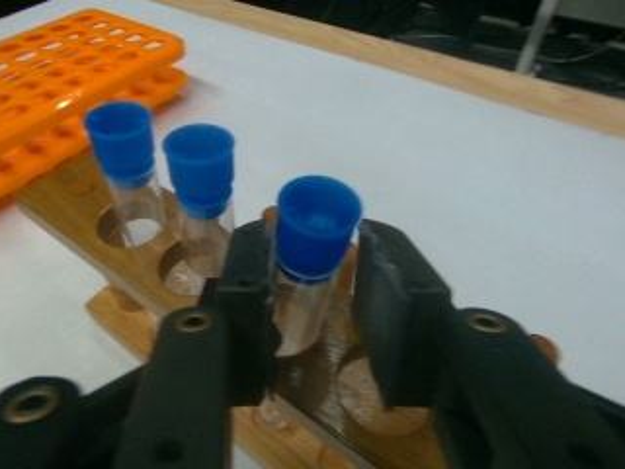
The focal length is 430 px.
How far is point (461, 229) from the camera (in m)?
0.243
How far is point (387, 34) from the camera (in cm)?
179.8
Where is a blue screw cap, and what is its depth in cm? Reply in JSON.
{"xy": [120, 122], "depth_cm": 11.0}
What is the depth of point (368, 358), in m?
0.085
